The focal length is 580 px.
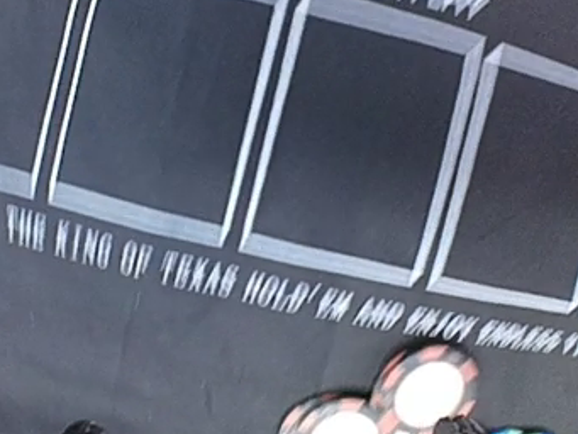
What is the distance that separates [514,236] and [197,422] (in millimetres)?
150

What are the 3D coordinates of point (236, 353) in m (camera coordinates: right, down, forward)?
(-0.020, 0.054, 0.225)

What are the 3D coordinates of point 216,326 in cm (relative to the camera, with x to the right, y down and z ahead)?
(-2.8, 4.3, 22.2)

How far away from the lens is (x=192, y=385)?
0.741 ft

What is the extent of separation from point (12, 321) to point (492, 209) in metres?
0.20

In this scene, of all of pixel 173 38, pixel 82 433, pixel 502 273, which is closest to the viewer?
pixel 82 433

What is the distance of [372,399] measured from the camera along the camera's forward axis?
0.748 feet

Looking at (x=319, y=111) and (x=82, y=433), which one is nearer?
(x=82, y=433)

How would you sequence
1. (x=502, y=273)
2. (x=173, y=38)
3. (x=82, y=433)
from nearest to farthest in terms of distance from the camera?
(x=82, y=433), (x=173, y=38), (x=502, y=273)

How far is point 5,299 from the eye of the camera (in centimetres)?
21.4

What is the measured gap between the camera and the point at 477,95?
21.2 cm

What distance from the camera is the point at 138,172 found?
21.0cm

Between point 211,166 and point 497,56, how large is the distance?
119mm

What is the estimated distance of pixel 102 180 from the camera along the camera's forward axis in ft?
0.69

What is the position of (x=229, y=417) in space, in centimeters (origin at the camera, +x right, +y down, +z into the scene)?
(-2.4, 8.4, 22.9)

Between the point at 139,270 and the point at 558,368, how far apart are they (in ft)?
0.61

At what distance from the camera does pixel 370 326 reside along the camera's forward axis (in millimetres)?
227

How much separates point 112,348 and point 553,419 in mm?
199

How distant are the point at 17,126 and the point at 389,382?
177 millimetres

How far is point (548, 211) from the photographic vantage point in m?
0.22

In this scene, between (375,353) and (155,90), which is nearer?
(155,90)

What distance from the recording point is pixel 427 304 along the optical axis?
0.23 meters

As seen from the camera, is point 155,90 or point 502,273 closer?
point 155,90
